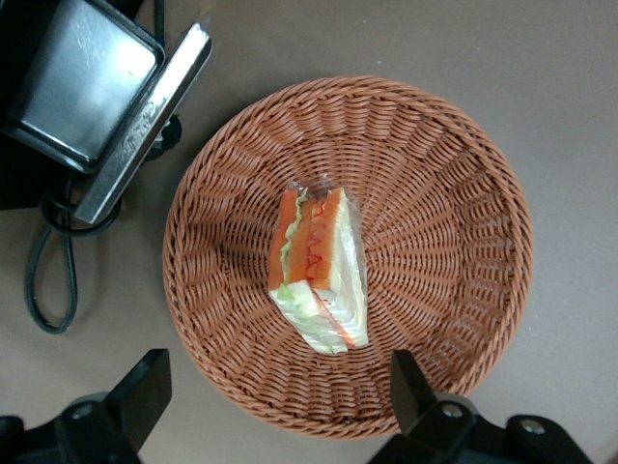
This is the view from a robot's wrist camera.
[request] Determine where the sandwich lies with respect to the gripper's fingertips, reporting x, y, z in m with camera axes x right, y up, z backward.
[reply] (0.016, 0.032, -0.055)
